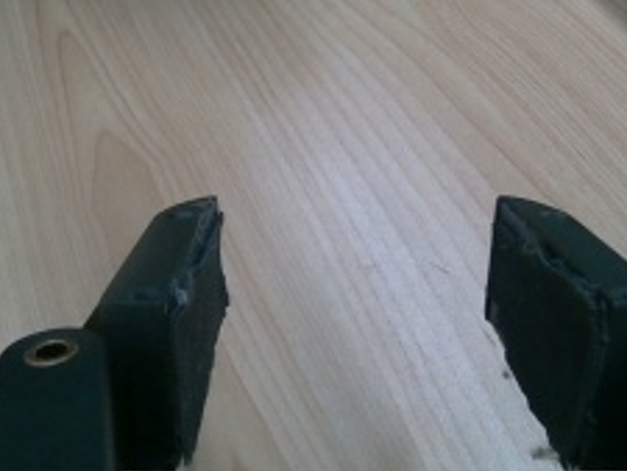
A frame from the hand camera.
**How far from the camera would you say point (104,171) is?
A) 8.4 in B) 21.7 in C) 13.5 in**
A

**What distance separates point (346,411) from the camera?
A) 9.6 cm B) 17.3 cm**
B

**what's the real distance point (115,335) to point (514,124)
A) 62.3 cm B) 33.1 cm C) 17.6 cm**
C

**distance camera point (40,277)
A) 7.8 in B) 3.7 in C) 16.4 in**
A

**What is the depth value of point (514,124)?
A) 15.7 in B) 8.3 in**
B

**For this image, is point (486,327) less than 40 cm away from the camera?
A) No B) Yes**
B

